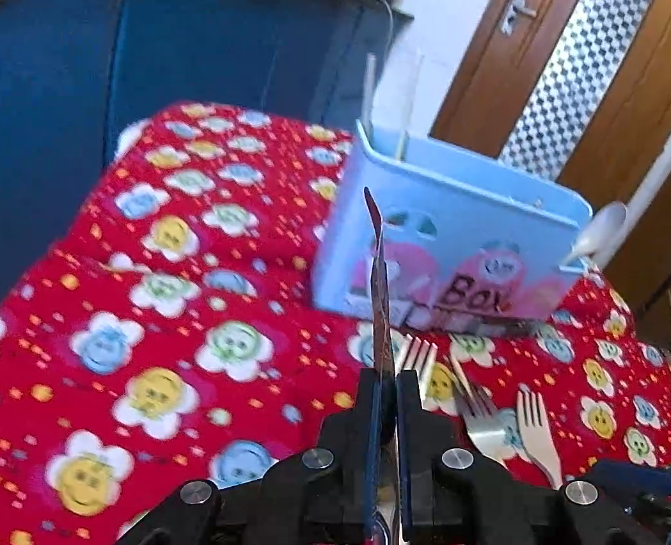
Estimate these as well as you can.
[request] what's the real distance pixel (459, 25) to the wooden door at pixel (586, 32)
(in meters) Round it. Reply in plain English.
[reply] Approximately 0.50 meters.
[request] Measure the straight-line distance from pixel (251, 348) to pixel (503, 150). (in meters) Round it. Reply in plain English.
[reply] They're about 1.52 meters apart.
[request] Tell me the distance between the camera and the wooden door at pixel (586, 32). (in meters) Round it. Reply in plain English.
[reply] Approximately 1.05 meters.
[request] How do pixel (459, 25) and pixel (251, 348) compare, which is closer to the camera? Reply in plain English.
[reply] It's pixel (251, 348).
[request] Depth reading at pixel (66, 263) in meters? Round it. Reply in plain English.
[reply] It's 0.21 meters away.
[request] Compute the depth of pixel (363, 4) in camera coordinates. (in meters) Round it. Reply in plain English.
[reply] Roughly 1.04 meters from the viewpoint.
